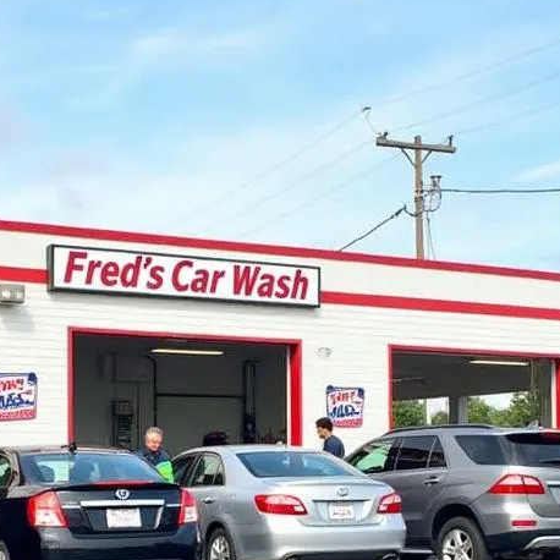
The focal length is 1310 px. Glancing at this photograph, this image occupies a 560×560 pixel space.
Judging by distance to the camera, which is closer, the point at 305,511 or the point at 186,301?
the point at 305,511

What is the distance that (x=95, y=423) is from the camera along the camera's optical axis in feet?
95.3

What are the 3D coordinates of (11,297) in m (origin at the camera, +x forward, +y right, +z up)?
(18.72, -3.84, -0.25)

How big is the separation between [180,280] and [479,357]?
6.75 meters

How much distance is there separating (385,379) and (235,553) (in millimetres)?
9816

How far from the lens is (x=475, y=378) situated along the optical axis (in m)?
34.4

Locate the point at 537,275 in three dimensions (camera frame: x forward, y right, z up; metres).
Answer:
(24.27, 4.75, 0.07)

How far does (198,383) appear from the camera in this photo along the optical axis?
101ft

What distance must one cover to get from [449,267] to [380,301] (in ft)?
5.20

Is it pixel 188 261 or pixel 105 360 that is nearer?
pixel 188 261

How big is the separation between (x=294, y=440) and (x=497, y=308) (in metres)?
5.06

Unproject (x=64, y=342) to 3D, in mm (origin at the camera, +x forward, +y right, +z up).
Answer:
(19442, -3219, -934)

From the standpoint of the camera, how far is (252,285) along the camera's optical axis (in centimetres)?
2101

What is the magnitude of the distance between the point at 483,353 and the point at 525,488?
10194mm

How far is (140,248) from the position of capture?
2010 cm

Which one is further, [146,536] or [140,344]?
[140,344]

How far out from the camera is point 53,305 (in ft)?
63.7

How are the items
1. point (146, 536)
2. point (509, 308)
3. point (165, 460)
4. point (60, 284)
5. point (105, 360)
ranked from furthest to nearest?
point (105, 360) → point (509, 308) → point (60, 284) → point (165, 460) → point (146, 536)

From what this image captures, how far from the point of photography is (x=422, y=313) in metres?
22.8

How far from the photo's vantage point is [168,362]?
29.8 m

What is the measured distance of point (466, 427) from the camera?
14674 mm

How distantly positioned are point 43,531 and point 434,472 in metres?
4.95

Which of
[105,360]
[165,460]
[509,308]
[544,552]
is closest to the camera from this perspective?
[544,552]
